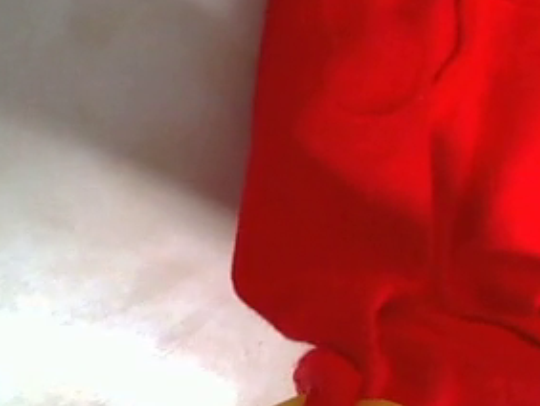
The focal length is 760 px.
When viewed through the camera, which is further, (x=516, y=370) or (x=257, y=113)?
(x=516, y=370)

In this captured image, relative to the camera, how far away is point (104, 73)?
12.3 cm

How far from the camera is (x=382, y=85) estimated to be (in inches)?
5.54

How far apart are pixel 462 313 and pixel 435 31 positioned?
6.5 centimetres

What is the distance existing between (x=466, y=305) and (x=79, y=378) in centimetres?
8.4

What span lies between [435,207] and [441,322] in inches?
1.06

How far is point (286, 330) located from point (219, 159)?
0.036m

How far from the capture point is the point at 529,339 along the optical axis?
178 mm

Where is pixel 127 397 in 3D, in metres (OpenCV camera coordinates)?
(-0.027, 0.037, 0.148)

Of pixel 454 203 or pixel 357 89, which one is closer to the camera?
pixel 357 89

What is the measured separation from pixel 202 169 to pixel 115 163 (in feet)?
0.052

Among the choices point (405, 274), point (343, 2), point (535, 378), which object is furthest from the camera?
point (535, 378)

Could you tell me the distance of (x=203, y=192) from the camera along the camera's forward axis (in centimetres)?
13.9

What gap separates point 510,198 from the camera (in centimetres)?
16.5

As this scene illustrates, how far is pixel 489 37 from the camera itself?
15.2 centimetres

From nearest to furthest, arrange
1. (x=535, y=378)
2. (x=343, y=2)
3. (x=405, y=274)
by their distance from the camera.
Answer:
(x=343, y=2) → (x=405, y=274) → (x=535, y=378)

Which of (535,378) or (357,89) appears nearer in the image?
(357,89)

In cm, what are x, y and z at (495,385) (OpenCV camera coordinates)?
(5.1, 4.1, 16.8)

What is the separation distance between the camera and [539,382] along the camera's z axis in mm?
176

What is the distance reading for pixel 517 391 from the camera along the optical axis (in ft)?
0.564

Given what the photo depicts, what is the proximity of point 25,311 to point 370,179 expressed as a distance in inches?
2.61

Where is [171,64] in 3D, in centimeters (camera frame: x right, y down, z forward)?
(-1.6, -2.3, 12.7)

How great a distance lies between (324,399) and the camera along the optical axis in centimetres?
8.9
